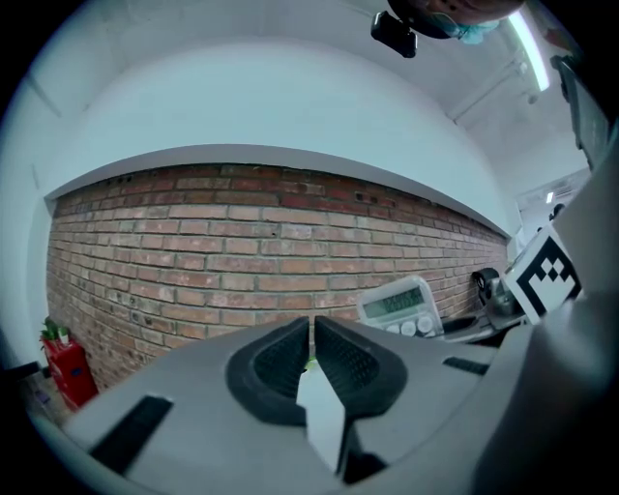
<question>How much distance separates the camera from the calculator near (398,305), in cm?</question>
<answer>14.6 centimeters.</answer>
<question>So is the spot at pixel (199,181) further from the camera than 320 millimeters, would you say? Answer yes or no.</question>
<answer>Yes.</answer>
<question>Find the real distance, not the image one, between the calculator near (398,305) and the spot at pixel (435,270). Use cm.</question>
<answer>73.8 centimeters.</answer>
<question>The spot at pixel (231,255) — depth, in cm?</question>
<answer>43.2 centimeters.</answer>
